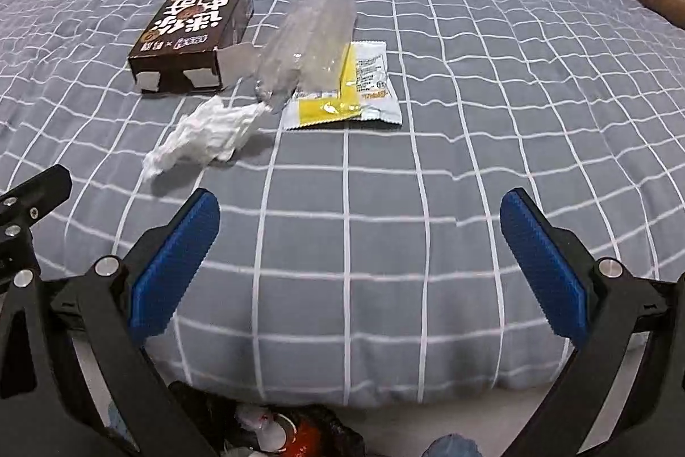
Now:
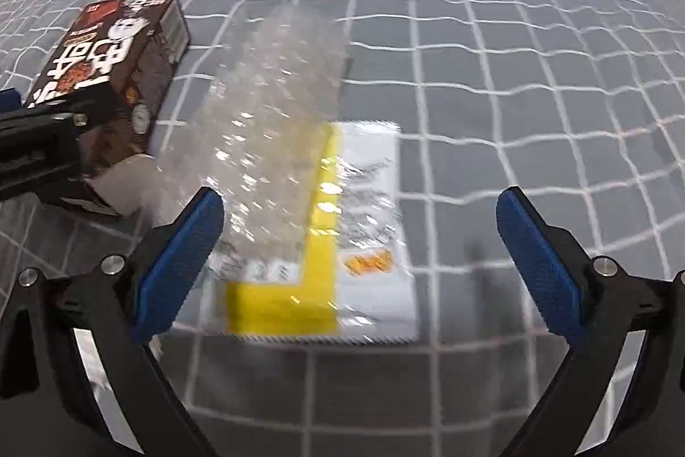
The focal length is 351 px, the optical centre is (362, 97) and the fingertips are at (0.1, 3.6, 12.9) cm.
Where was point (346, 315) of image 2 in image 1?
[366, 109]
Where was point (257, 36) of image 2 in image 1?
out of view
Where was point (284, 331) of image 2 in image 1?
[331, 118]
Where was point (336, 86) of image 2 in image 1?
[351, 28]
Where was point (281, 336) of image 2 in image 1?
[330, 120]
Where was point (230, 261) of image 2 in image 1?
[300, 94]
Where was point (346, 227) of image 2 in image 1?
[361, 82]
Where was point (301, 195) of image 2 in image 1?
[336, 70]
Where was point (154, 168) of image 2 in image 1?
[255, 53]
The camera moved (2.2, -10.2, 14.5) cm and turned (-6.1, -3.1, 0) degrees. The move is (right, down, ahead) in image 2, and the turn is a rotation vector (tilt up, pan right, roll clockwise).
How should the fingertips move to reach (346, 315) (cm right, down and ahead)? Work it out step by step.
In image 1: (366, 109)
Lens distortion: too large to triangulate
Depth ≈ 11.6 cm
Right of the camera ≈ -0.6 cm
Down from the camera ≈ 8.4 cm
From the fingertips = (right, down, depth) − fingertips = (-0.6, 8.4, 11.6) − (0.1, 3.6, 12.9) = (-0.7, 4.8, -1.3) cm
Is that point where the fingertips would close? no
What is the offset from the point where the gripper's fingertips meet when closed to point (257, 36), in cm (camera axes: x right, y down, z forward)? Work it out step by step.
In image 1: out of view, so can't triangulate
Depth ≈ 18.1 cm
Right of the camera ≈ -5.7 cm
Down from the camera ≈ -3.3 cm
From the fingertips = (right, down, depth) − fingertips = (-5.7, -3.3, 18.1) − (0.1, 3.6, 12.9) = (-5.8, -6.9, 5.2) cm
Is that point where the fingertips would close? no
